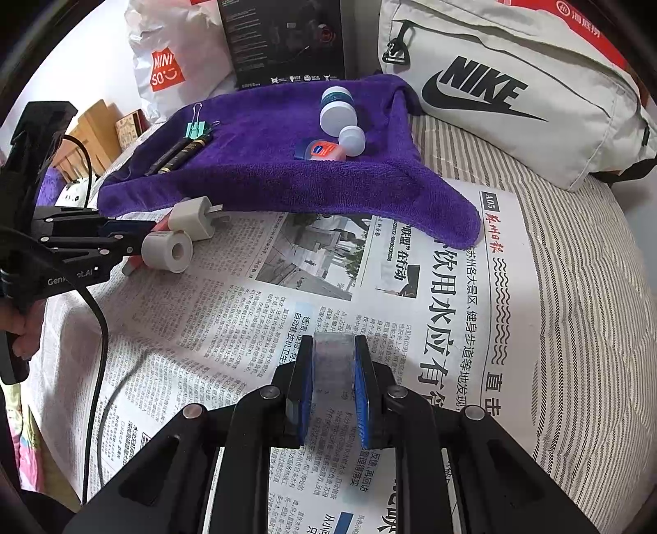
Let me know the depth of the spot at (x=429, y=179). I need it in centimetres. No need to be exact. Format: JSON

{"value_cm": 13}

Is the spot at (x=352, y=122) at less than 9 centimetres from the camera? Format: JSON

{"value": false}

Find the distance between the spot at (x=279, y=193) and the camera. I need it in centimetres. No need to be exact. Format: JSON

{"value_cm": 17}

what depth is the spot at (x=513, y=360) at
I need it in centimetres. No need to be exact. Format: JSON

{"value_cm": 11}

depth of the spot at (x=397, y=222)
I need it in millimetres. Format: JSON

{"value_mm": 165}

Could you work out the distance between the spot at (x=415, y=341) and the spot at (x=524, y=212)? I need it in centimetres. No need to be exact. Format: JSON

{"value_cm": 16}

